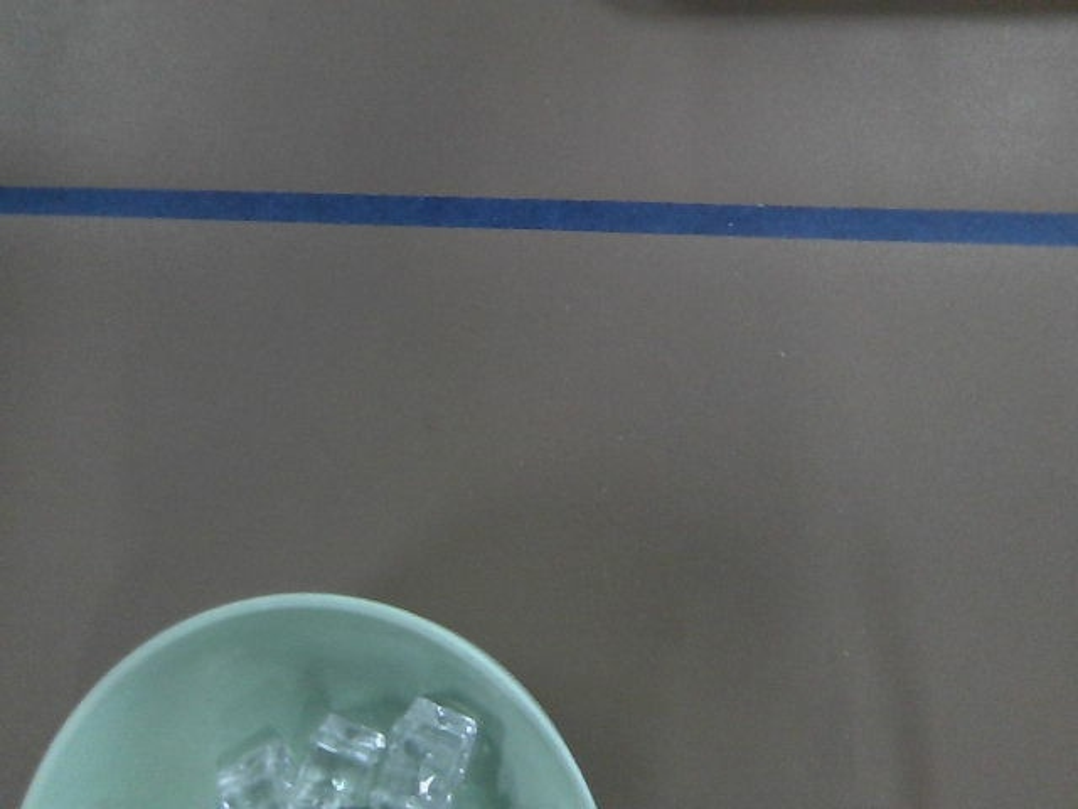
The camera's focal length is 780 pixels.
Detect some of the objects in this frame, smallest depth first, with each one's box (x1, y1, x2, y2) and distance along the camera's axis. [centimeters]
- light green bowl: [22, 593, 595, 809]; 19.1 cm
- clear plastic cube: [371, 698, 478, 809]; 20.4 cm
- clear plastic cube: [290, 715, 386, 809]; 20.6 cm

